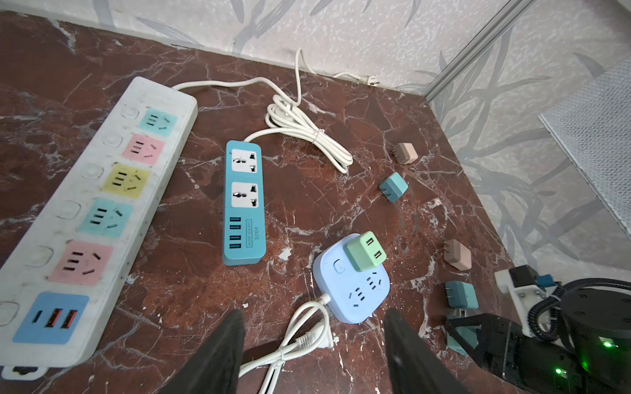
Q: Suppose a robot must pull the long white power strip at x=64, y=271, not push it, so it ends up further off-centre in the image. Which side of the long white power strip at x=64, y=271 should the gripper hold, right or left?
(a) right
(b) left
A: (b) left
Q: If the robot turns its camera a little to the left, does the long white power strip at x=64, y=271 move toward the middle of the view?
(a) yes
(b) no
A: (a) yes
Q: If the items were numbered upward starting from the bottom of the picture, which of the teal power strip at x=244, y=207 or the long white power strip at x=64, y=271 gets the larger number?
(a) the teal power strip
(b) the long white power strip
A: (a) the teal power strip
